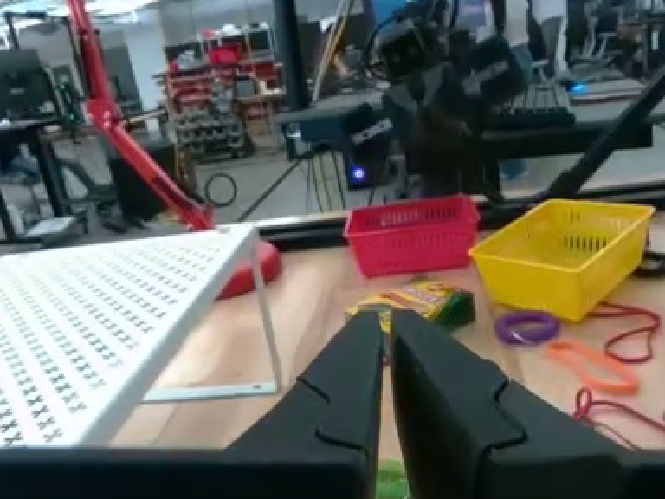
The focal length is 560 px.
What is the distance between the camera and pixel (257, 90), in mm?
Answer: about 4262 millimetres
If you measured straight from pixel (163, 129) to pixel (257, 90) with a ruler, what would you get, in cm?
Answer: about 78.1 centimetres
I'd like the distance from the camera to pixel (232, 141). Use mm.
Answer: about 4370 millimetres
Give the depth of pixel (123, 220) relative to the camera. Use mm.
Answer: about 4554 millimetres
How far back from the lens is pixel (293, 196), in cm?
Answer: about 426.7 centimetres
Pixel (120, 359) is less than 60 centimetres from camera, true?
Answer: yes
